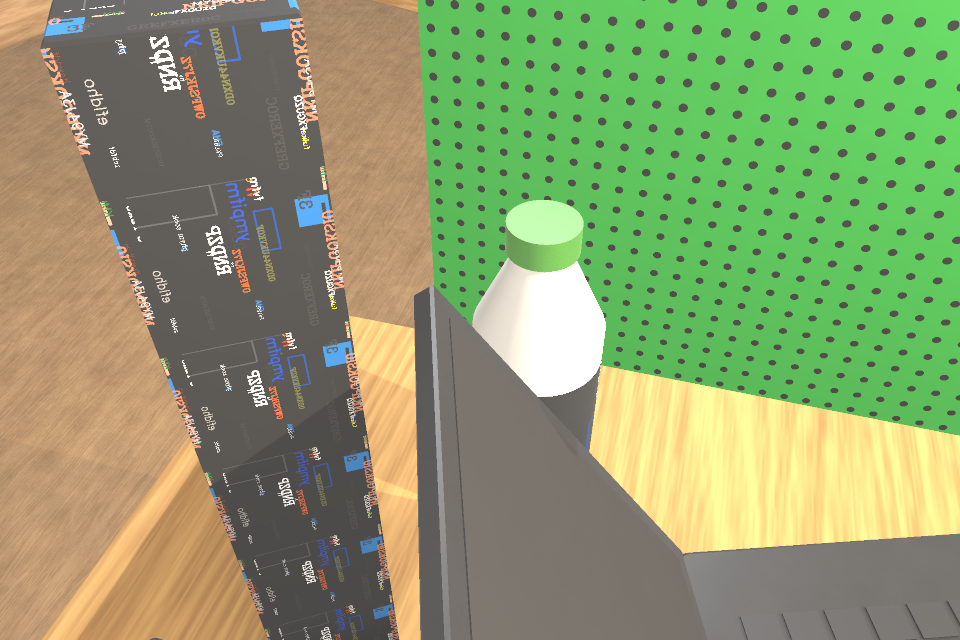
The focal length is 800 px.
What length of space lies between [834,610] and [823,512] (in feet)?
0.211

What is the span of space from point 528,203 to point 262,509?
0.498 ft

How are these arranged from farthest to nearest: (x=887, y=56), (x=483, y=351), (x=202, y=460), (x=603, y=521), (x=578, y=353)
(x=887, y=56) > (x=578, y=353) > (x=603, y=521) > (x=483, y=351) > (x=202, y=460)

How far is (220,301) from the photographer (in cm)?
21.4

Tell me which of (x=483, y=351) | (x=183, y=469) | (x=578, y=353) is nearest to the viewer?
(x=483, y=351)

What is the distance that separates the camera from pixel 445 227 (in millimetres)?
857

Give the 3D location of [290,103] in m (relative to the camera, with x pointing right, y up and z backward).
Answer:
(-0.044, 0.050, -0.184)

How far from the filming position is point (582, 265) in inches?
32.99

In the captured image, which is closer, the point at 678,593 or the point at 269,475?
the point at 269,475

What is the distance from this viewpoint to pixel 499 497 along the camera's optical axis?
0.744ft

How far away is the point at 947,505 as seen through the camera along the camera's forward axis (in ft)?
1.354

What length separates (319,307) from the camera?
0.738 ft

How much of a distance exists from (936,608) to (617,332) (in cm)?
54.2

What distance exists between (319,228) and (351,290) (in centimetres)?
164.9

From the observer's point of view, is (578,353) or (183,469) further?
(183,469)

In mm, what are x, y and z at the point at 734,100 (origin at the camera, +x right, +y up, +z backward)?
(216, 186, -679)

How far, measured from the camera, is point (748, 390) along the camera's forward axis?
0.885 meters

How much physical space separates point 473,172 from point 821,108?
32.2 cm

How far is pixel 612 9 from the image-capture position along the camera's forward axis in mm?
658

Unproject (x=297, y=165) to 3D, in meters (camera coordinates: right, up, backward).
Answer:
(-0.044, 0.038, -0.195)

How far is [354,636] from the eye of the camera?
34.7 centimetres

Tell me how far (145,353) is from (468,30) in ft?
4.090
